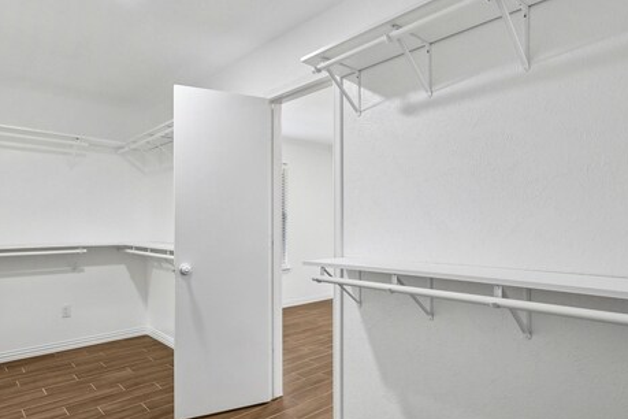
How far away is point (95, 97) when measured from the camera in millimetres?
4060

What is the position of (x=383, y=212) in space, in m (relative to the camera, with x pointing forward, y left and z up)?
(2.05, -0.34, -0.02)

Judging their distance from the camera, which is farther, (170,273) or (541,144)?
(170,273)

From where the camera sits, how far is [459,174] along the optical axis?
1764mm

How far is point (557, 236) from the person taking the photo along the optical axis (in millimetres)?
1481

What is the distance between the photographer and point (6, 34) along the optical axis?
2.72 m

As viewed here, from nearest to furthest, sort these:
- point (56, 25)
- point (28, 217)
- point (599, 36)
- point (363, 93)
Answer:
1. point (599, 36)
2. point (363, 93)
3. point (56, 25)
4. point (28, 217)

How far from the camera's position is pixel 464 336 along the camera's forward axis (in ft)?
5.65

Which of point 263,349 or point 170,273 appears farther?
point 170,273

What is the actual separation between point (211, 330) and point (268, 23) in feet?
6.35

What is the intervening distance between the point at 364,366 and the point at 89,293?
3081mm

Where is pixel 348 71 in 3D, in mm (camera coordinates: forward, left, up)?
(2166, -174, 708)

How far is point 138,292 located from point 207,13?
9.88ft

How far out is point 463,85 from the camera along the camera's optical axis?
5.74ft

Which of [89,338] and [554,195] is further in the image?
[89,338]

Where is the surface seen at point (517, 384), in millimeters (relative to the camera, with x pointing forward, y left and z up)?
(1563, -759, -652)

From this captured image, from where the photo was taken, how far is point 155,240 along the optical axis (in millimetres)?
4206

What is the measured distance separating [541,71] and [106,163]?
3.96 m

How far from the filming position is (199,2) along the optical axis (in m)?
2.34

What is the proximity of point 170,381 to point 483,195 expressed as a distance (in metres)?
2.64

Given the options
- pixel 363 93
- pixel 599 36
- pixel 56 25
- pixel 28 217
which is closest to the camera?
pixel 599 36

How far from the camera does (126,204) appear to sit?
14.2 ft

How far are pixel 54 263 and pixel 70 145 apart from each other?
3.69 ft
